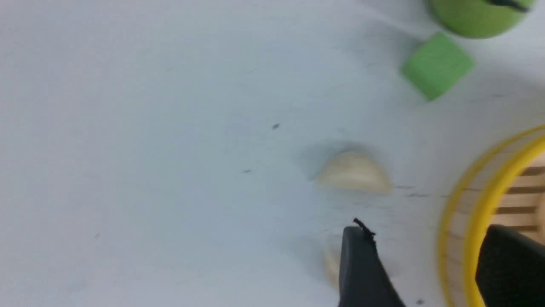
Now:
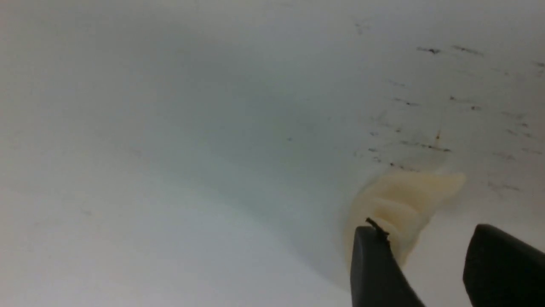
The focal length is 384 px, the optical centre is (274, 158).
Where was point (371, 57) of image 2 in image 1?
[306, 196]
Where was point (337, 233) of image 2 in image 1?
[305, 280]
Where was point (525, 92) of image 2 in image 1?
[377, 202]
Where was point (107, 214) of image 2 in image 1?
[197, 287]
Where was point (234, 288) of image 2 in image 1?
out of view
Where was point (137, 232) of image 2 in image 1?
[212, 294]
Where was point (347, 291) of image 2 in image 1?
out of view
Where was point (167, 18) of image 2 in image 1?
[213, 192]
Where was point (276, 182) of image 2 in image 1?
[273, 260]
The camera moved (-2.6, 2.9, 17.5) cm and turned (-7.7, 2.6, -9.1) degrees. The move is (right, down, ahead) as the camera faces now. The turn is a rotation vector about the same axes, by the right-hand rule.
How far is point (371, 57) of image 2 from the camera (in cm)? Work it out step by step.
Same point in image 1: (306, 196)
Lens distortion: small
With the camera's turn undone = (306, 196) rotated by (7.7, -2.6, 9.1) degrees = (286, 148)
Parallax in y = 148 − 57 = 91 px
Pixels from centre = 148 − 158 = -10 px
Depth = (focal length × move down − pixels from centre × move ahead) / parallax = (384 × 2.9 − (-10) × 17.5) / 91 = (1113.6 − (-175)) / 91 = 1288.6 / 91 = 14.2 cm
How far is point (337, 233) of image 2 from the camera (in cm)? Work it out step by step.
Same point in image 1: (305, 280)
Lens distortion: small
With the camera's turn undone = (305, 280) rotated by (7.7, -2.6, 9.1) degrees = (272, 227)
Parallax in x = 272 − 337 = -65 px
Pixels from centre = 272 − 274 = -2 px
Depth = (focal length × move right − pixels from centre × move ahead) / parallax = (384 × (-2.6) − (-2) × 17.5) / (-65) = (-998.4 − (-35)) / (-65) = -963.4 / (-65) = 14.8 cm
